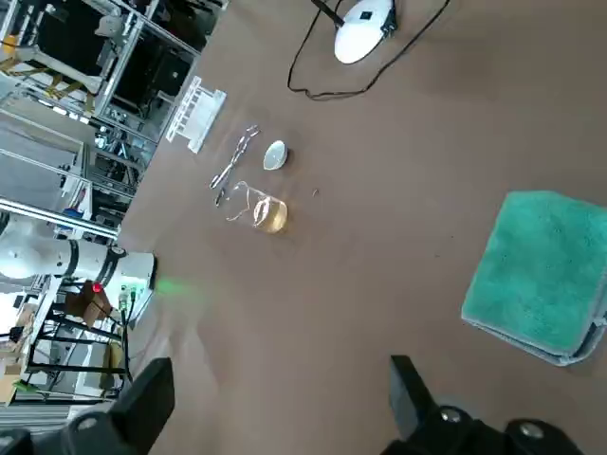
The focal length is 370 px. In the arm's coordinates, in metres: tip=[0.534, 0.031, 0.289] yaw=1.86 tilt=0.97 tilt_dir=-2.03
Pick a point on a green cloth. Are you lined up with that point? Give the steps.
Green cloth: pixel (534, 291)
Spot straight below the gripper: (533, 389)
Error right in the picture ≈ 0.028 m
Error up in the picture ≈ 0.083 m
Picture right, in the arm's axes = (cos(yaw), sin(yaw)) = (cos(1.86), sin(1.86)) = (-0.285, 0.958)
Picture up, in the arm's axes = (-sin(yaw), cos(yaw)) = (-0.958, -0.285)
Move = error right × picture right + error up × picture up = 0.028 × (-0.285, 0.958) + 0.083 × (-0.958, -0.285) = (-0.087, 0.003) m
Target = tip + move = (0.534, 0.031) + (-0.087, 0.003) = (0.447, 0.034) m
Length of the move = √((-0.087)² + 0.003²) = 0.087 m
Lined up (within 0.02 m)? 0.087 ≥ 0.02, so no
